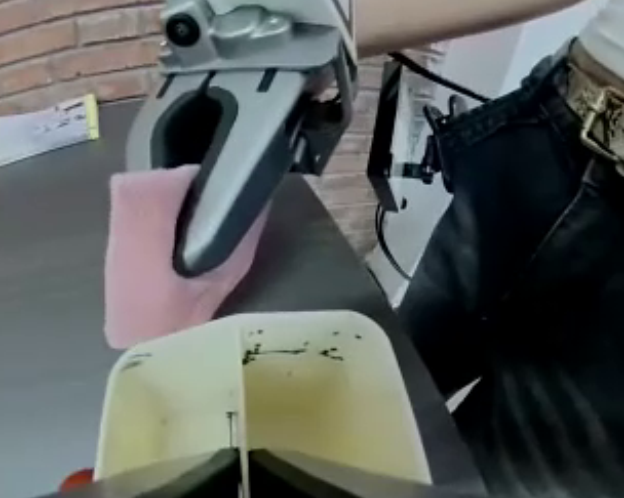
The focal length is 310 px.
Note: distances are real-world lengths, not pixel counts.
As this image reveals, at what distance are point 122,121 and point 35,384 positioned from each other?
46.7 cm

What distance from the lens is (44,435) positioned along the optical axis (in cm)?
12.5

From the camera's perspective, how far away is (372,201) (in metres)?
1.009

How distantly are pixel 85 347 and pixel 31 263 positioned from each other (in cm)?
12.5

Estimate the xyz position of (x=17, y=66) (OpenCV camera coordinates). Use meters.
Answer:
(-0.528, -0.386, 0.394)

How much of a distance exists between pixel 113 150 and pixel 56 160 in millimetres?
90

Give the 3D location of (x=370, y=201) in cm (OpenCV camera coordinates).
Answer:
(18.6, -15.0, 101.1)

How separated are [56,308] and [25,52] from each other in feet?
1.882

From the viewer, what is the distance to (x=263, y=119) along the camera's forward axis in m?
0.136

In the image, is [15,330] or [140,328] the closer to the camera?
[140,328]

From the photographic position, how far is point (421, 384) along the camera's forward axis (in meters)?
0.213

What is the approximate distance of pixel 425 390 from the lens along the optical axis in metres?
0.211

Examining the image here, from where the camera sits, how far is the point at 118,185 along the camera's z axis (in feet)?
0.324

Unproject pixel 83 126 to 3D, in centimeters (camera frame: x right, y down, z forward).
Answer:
(-35.9, -21.9, 41.1)

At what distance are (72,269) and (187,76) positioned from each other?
0.196m

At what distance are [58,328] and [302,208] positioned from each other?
0.262m

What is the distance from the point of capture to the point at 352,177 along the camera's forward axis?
0.922 meters

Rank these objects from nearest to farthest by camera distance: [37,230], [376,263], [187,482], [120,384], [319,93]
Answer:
[187,482], [120,384], [319,93], [37,230], [376,263]

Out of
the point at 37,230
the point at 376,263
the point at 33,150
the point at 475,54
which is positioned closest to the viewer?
the point at 37,230

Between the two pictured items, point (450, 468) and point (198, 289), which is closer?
point (198, 289)

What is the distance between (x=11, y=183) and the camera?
303mm

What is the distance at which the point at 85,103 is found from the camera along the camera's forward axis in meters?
0.470

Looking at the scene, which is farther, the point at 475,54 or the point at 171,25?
the point at 475,54
